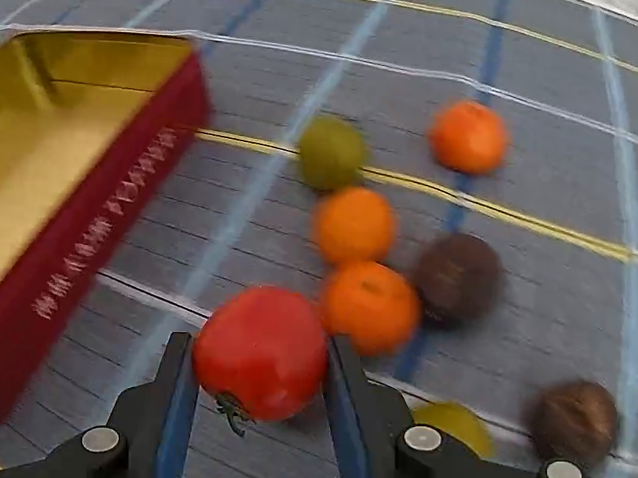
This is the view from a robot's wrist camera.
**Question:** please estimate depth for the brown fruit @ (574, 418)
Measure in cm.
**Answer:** Depth: 13.4 cm.

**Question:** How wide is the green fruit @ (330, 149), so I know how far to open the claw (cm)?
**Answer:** Approximately 3.3 cm.

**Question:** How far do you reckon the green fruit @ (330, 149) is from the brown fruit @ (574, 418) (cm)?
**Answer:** roughly 16.0 cm

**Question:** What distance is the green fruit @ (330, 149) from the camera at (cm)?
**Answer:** About 22.7 cm from the camera.

